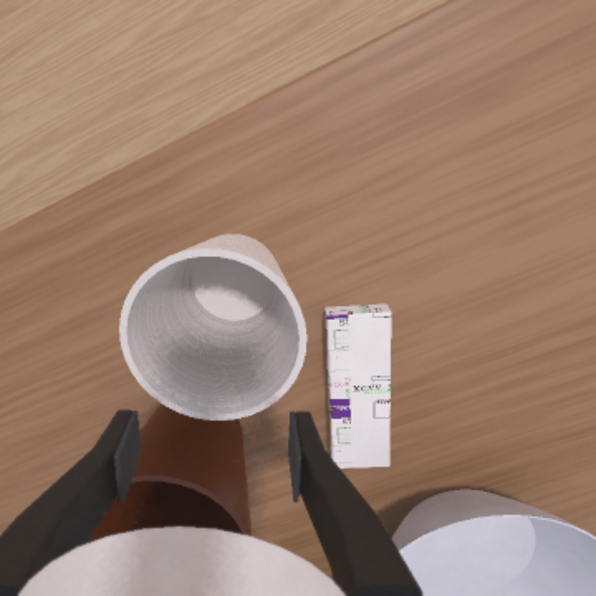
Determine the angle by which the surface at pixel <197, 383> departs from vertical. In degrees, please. 8
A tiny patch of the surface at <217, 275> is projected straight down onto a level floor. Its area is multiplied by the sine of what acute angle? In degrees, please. 90
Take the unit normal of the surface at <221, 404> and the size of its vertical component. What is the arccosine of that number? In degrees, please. 81
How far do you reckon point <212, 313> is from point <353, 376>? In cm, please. 8.9
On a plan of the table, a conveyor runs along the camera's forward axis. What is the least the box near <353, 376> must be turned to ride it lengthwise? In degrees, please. 1
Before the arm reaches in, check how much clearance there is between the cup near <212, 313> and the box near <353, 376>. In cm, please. 2.6
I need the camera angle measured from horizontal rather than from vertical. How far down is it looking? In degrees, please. 70
